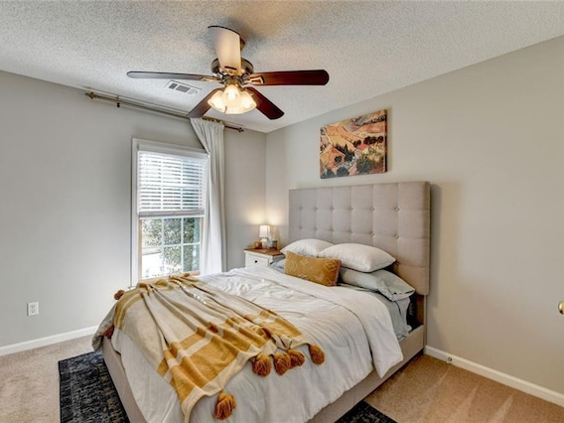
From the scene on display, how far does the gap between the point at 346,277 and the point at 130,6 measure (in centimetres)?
252

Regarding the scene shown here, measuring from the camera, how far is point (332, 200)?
126 inches

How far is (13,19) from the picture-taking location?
5.82 feet

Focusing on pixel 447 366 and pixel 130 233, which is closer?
pixel 447 366

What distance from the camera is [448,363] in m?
2.37

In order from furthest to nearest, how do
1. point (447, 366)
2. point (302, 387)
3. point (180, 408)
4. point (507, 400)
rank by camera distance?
point (447, 366) > point (507, 400) > point (302, 387) > point (180, 408)

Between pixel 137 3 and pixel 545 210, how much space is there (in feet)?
9.97

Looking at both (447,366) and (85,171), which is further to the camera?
(85,171)

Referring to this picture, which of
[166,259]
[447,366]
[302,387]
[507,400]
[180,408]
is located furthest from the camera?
[166,259]

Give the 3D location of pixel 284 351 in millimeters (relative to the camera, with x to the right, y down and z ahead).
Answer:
(12, 715, 1389)

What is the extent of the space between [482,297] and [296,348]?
177cm

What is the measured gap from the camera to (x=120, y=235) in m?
3.06

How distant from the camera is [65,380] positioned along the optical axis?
2103 mm

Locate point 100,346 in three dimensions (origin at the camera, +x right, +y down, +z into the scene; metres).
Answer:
(-1.51, 1.12, 2.26)

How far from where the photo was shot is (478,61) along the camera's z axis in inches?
87.4

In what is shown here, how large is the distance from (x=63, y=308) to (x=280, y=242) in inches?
103

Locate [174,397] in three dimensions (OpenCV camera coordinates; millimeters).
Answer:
(-445, 768, 1118)

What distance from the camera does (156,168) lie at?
330 cm

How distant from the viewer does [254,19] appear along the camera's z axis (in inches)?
68.4

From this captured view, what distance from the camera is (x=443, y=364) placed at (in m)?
2.36

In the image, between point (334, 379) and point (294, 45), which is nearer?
point (334, 379)

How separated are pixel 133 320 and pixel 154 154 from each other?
214 cm

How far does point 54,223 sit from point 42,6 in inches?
74.9
